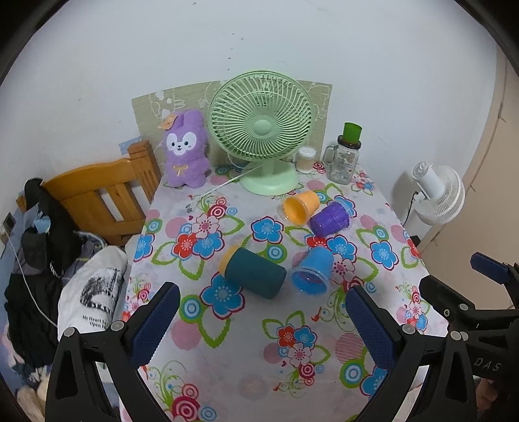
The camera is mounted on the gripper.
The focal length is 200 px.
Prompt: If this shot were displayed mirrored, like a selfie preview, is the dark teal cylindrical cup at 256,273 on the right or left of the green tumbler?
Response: right

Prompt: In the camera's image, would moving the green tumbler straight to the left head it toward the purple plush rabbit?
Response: yes

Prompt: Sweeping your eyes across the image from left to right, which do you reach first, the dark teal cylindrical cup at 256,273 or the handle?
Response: the dark teal cylindrical cup

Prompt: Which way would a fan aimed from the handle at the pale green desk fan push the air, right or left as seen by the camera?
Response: left

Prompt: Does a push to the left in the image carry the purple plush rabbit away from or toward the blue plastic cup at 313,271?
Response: away from

